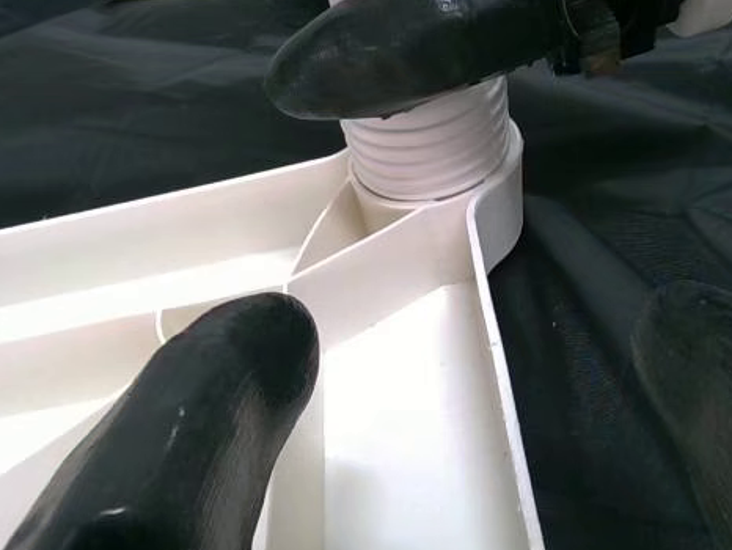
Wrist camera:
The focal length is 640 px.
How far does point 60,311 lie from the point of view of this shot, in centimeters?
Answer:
21.7 centimeters
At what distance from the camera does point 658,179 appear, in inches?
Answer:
7.9 inches
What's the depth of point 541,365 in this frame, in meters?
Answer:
0.167 meters
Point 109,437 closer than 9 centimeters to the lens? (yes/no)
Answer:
Yes
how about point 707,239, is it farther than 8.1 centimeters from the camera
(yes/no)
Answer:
Yes
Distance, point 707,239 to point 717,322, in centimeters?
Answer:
11.9 centimeters
